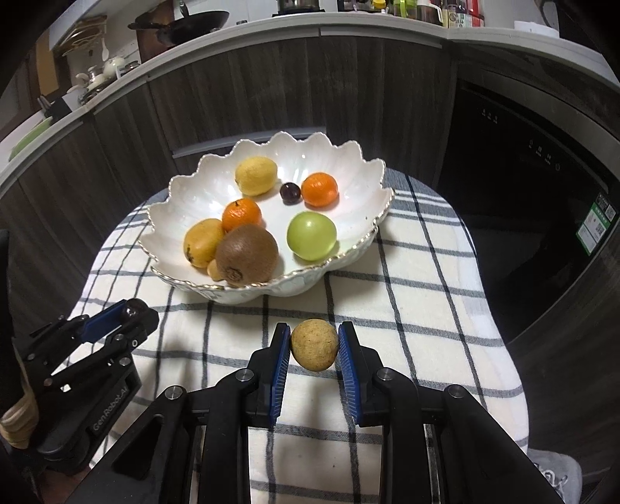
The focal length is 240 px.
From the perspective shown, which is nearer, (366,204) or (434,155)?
(366,204)

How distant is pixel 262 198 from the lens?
322mm

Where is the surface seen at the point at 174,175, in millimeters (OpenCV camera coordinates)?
(-569, -374, 803)

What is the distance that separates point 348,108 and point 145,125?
74.2 centimetres

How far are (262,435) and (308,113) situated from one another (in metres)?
0.779

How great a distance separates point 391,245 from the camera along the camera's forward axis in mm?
263

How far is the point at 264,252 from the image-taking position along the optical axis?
20.4 cm

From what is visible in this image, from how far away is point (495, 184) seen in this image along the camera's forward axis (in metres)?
0.416

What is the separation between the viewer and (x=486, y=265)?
0.531 metres

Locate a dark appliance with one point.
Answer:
[535, 175]

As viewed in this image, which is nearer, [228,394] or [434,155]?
[228,394]

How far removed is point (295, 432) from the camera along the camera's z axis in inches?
5.90

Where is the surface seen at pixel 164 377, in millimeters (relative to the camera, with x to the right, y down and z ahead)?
(-142, 105, 178)

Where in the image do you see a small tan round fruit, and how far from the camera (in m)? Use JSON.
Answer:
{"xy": [314, 344], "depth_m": 0.105}

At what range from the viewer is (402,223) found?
284 mm

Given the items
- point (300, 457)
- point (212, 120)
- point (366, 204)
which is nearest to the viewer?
point (300, 457)

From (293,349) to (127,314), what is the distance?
13.3cm

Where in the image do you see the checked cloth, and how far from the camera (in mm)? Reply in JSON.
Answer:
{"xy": [419, 310], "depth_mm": 207}

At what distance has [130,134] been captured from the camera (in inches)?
24.67

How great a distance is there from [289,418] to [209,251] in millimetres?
173
